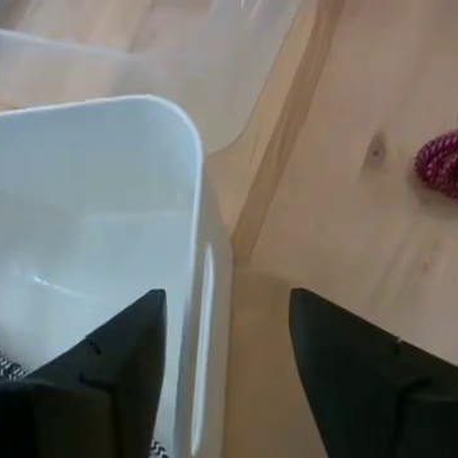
Looking down the gripper's axis, how far ahead of the tips is the white plastic bin at (33, 190)? Give it in cm. Answer in a sentence.
Along the gripper's pointing direction, the white plastic bin at (33, 190) lies ahead of the fingertips by 9.0 centimeters.
Does aligning the hand with the white plastic bin at (33, 190) involve moving right?
Nope
Determine the vertical component, in the gripper camera image, of the white plastic bin at (33, 190)'s offset from the gripper's pointing line. Give it in cm. Answer in a sentence.
From the hand camera's perspective, the white plastic bin at (33, 190) is offset from the gripper centerline by 0.9 centimeters up.
